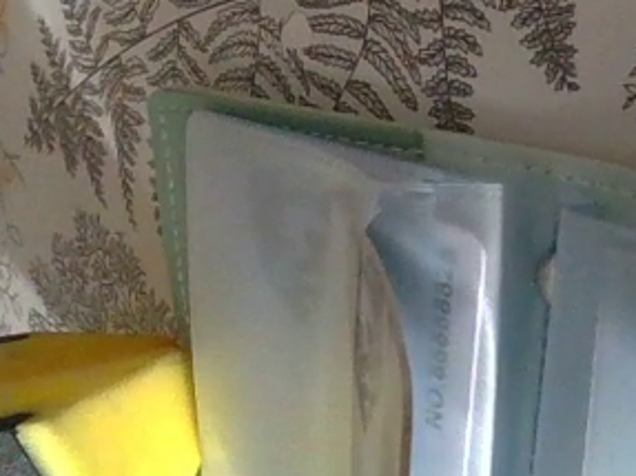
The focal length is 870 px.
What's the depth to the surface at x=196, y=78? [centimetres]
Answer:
About 15.8 centimetres from the camera.
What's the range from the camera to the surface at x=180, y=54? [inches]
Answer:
Its depth is about 6.3 inches.
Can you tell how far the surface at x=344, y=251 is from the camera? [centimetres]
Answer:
The depth is 12.4 centimetres.
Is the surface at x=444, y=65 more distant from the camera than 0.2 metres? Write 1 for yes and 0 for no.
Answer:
0
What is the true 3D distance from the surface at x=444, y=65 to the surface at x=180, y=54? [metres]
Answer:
0.064 metres
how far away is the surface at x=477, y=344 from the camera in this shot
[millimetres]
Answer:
It's about 111 millimetres away.
